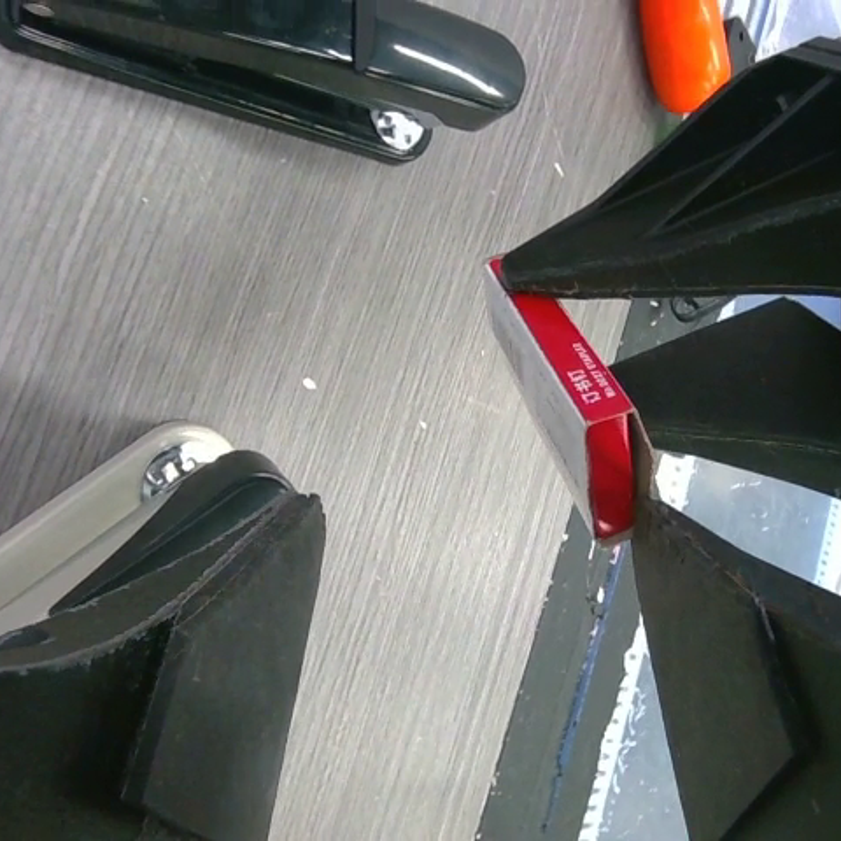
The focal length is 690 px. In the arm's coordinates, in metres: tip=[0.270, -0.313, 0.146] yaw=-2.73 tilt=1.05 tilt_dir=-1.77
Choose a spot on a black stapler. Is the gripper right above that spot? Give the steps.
Black stapler: at (358, 77)
Where the gripper would land: (215, 455)
Offset right in the picture ≈ 0.025 m
Offset up in the picture ≈ 0.119 m
Picture right, in the arm's axes = (cos(yaw), sin(yaw)) = (cos(-2.73), sin(-2.73)) = (-0.916, -0.400)
Picture up, in the arm's axes = (-sin(yaw), cos(yaw)) = (0.400, -0.916)
Move = offset right × picture right + offset up × picture up = 0.025 × (-0.916, -0.400) + 0.119 × (0.400, -0.916) = (0.025, -0.119) m
New position = tip + move = (0.270, -0.313) + (0.025, -0.119) = (0.295, -0.432) m
Distance to move = √(0.025² + (-0.119)²) = 0.122 m
Lined up (within 0.02 m)? 0.122 ≥ 0.02, so no
